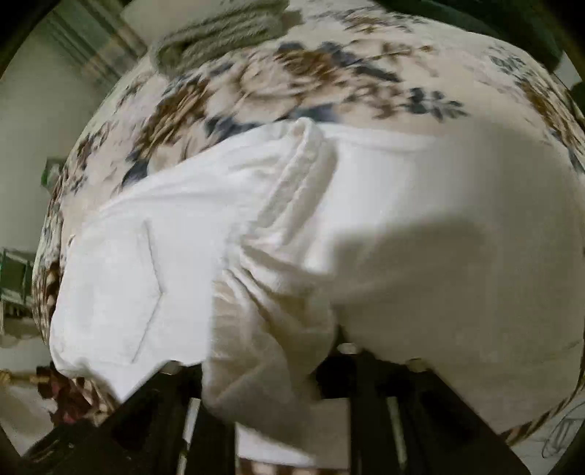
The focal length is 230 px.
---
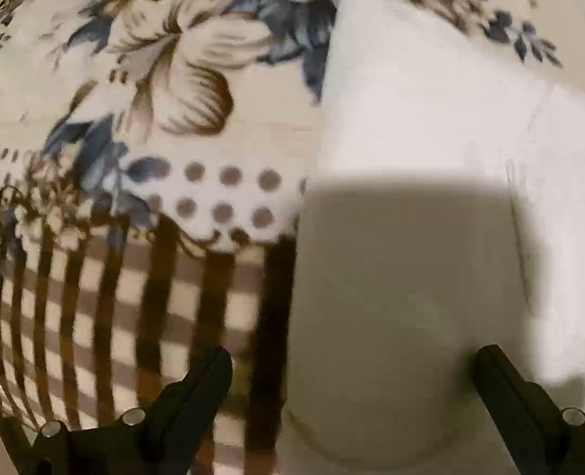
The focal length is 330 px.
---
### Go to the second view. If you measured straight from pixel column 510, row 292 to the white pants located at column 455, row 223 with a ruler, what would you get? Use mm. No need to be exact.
That's roughly 39 millimetres.

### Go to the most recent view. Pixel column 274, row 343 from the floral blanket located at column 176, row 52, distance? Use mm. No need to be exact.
Close to 218 millimetres.

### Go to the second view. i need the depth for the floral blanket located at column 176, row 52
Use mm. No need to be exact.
Approximately 215 millimetres.

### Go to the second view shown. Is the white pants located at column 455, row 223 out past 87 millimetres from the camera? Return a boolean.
true

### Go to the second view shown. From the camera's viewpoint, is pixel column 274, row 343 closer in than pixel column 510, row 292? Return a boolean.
false

